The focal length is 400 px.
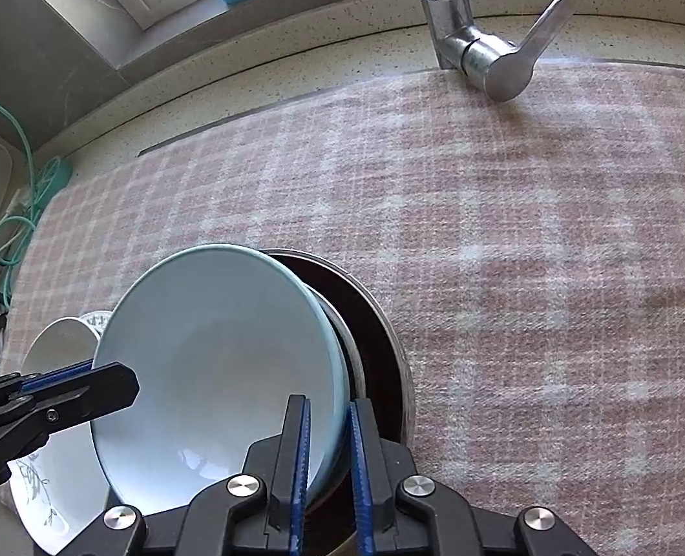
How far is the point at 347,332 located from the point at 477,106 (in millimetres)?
217

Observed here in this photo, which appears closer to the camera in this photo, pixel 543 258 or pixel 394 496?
pixel 394 496

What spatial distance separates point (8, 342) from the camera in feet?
1.254

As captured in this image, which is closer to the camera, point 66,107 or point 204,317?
point 204,317

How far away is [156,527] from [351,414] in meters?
0.064

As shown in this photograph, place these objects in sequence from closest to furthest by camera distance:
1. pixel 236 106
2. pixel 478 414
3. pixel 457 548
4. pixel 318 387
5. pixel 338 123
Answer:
1. pixel 457 548
2. pixel 318 387
3. pixel 478 414
4. pixel 338 123
5. pixel 236 106

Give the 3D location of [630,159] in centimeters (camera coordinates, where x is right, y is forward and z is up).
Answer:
(19.2, 20.6, 8.3)

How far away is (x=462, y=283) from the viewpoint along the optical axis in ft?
0.703

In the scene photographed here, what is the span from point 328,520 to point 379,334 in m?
0.073

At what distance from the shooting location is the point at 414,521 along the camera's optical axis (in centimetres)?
6.9

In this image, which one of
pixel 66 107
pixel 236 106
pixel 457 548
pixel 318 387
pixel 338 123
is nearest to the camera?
pixel 457 548

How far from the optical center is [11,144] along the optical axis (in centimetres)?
57.1

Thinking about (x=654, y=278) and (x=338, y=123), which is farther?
(x=338, y=123)

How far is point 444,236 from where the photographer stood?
0.231m

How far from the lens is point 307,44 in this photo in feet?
1.386

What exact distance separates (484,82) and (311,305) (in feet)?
0.683

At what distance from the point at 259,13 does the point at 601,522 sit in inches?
21.75

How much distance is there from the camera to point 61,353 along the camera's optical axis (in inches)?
10.24

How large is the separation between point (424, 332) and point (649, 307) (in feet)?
0.433

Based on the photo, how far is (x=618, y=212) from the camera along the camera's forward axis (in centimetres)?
19.8

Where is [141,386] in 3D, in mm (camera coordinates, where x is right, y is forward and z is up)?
(-87, 153, -46)

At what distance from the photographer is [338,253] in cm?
25.1

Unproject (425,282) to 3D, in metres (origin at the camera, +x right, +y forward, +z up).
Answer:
(0.047, 0.223, -0.002)
